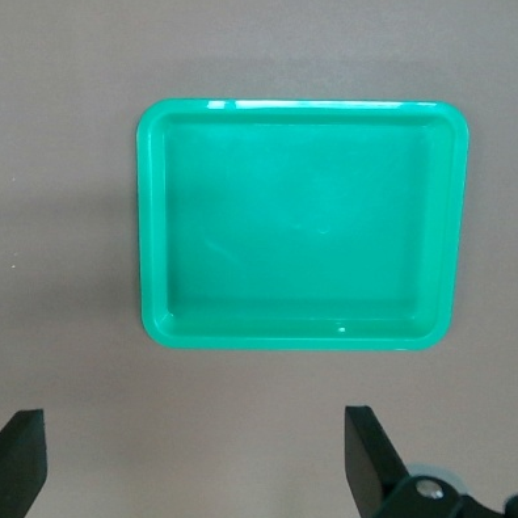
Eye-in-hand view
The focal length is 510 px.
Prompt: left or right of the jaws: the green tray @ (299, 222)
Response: right

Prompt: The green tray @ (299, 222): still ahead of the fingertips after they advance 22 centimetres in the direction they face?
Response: yes

